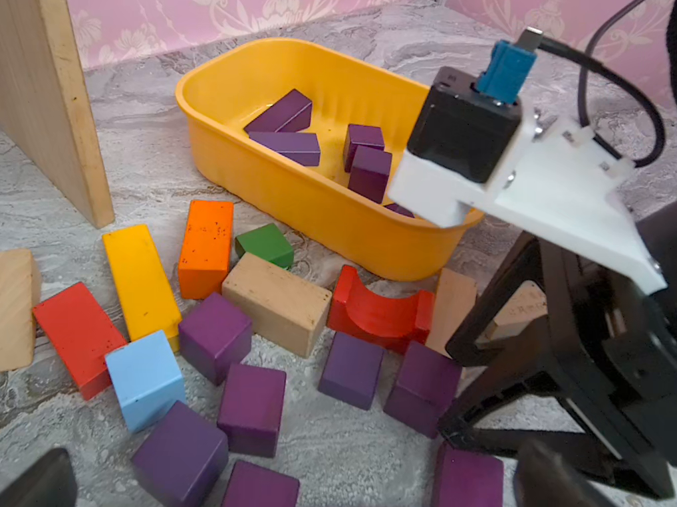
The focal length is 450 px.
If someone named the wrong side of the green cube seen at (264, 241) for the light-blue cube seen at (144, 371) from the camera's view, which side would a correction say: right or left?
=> Left
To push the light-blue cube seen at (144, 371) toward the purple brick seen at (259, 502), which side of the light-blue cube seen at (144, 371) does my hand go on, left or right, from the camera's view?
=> Left
